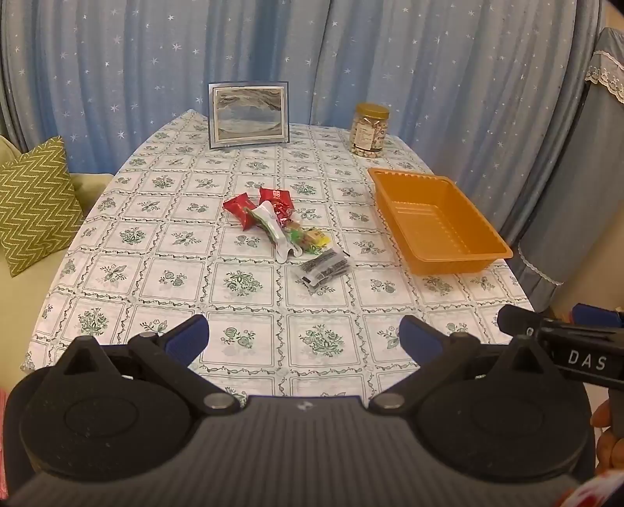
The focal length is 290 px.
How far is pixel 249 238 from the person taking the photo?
0.467 metres

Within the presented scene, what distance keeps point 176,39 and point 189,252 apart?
2.617ft

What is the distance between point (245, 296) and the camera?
1.247 feet

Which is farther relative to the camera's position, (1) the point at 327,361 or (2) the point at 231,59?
(2) the point at 231,59

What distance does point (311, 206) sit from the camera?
0.559m

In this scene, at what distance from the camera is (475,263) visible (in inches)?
16.95

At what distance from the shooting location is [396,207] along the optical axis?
23.60 inches

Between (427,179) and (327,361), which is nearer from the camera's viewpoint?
(327,361)

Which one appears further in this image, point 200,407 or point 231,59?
point 231,59

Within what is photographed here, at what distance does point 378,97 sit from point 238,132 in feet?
1.791

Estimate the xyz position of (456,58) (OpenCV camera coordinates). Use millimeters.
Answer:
(590, -729, 839)

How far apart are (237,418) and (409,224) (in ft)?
1.837

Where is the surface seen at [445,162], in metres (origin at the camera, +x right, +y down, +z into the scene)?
(0.607, -0.363, 1.110)

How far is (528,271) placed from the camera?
45.82 inches

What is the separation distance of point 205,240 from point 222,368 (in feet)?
0.727

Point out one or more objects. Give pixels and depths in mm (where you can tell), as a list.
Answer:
- green zigzag cushion [37, 203]
- empty orange plastic tray [441, 224]: 578 mm
- floral tablecloth [242, 281]: 398 mm
- dark clear-wrapped packet [324, 267]
- white packet [273, 230]: 450 mm

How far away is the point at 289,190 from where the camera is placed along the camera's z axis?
0.589 m

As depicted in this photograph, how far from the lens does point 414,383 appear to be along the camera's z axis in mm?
66
